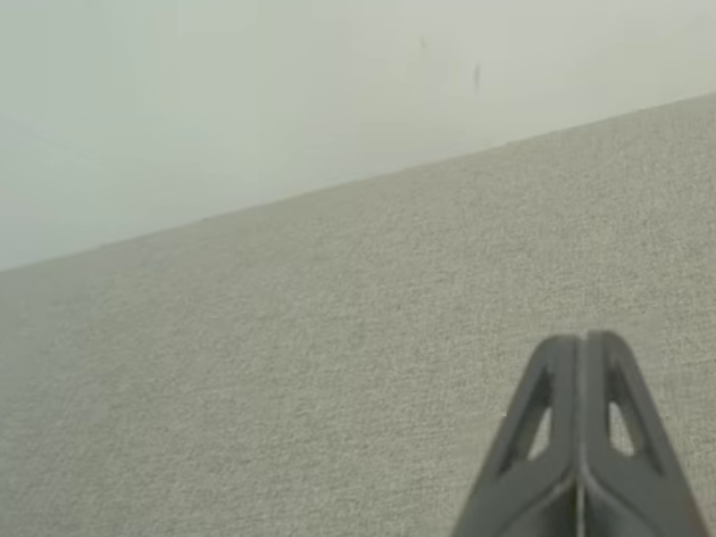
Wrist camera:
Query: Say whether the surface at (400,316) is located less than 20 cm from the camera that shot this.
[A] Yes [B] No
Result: [B] No
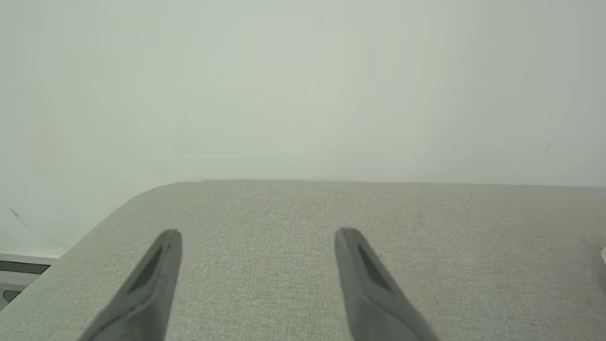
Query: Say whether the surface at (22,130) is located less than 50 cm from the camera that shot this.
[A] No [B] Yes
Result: [A] No
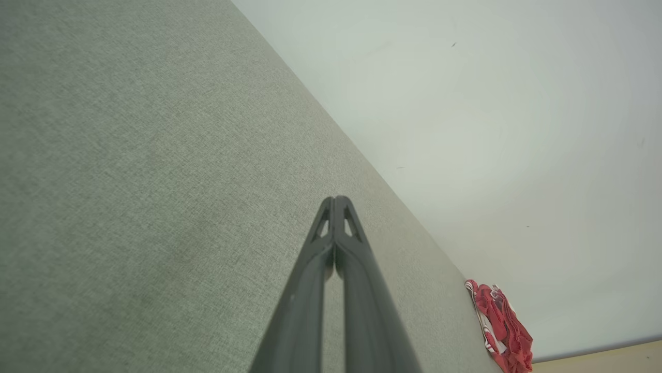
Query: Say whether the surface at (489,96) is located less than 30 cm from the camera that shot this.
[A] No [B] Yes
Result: [A] No
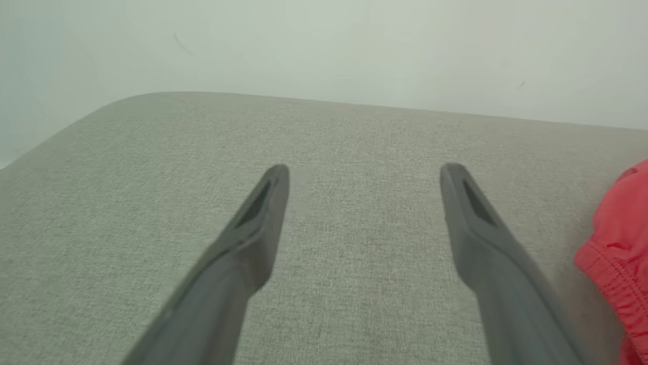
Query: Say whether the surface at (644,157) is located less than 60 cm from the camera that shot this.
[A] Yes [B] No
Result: [A] Yes
